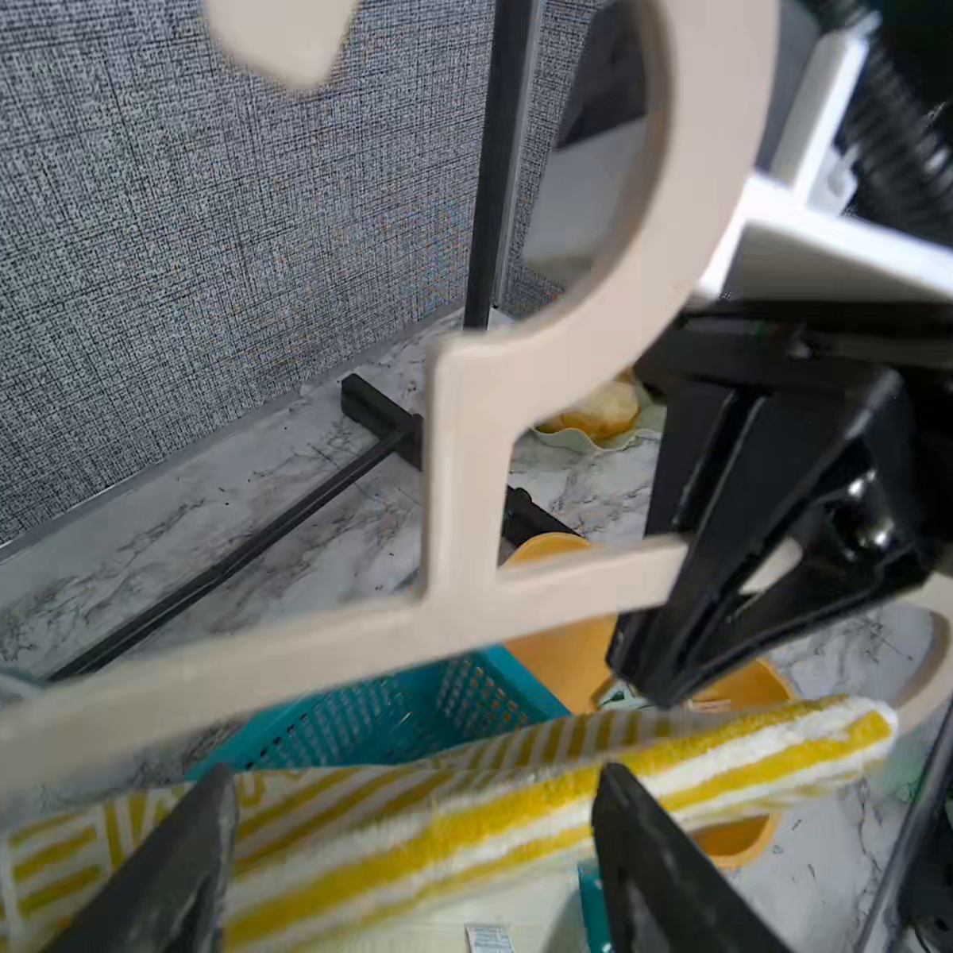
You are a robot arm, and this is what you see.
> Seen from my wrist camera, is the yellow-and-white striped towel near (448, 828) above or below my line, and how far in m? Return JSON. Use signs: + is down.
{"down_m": 0.060}
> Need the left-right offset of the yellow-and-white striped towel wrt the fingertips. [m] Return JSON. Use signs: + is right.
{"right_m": 0.012}
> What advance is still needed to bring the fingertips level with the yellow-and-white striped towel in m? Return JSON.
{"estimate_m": 0.030}
